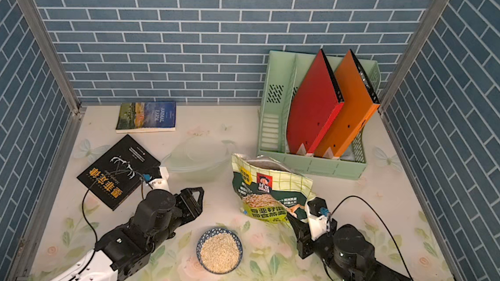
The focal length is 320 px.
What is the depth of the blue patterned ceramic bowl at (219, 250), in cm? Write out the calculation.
Endpoints: (196, 250), (242, 250)
True span ≈ 11.7 cm
Span in pixels = 242 - 196 = 46 px
Distance = focal length × true span / span in pixels = 320 × 11.7 / 46 = 81.4 cm
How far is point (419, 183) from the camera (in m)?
1.070
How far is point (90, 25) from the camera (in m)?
1.011
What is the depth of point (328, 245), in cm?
68.6
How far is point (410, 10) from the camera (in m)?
0.982
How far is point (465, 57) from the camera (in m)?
0.864
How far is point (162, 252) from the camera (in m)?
0.873
